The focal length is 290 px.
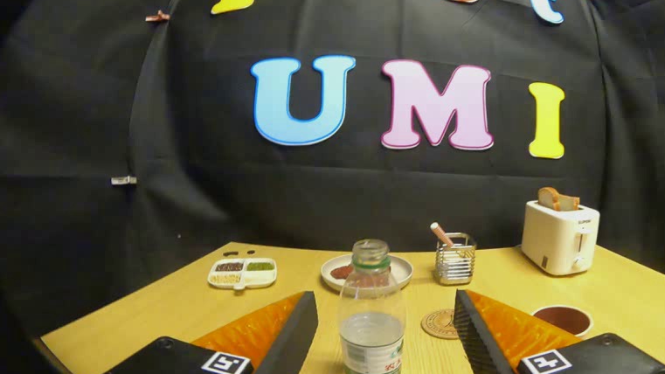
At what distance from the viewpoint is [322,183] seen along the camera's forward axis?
80.8cm

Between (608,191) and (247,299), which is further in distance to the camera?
(608,191)

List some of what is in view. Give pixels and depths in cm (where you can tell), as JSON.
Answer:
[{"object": "white plate", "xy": [331, 277]}, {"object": "wire holder", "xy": [455, 259]}, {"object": "divided snack dish", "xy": [242, 273], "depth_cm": 58.1}, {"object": "wooden table", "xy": [647, 289]}, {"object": "white toaster", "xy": [560, 235], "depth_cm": 44.8}, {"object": "round cork coaster", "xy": [439, 323], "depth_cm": 37.8}]

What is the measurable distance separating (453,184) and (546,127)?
16.35 inches

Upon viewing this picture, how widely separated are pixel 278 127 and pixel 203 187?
1.102 feet

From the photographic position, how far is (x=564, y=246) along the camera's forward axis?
0.442 m

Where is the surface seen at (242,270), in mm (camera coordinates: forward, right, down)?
(594, -207, 209)

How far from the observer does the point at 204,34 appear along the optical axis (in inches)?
32.06

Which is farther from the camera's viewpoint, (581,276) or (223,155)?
(223,155)

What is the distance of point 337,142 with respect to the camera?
794 millimetres

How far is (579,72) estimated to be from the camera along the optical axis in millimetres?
695

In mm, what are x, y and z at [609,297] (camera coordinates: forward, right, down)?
(300, 490, 252)

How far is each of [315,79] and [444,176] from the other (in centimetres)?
49.9

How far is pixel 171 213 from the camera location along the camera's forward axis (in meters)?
0.879

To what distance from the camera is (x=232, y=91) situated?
816mm

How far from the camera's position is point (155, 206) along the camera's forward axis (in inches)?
34.76

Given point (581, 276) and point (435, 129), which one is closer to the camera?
point (581, 276)

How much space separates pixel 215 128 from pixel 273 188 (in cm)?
28.8
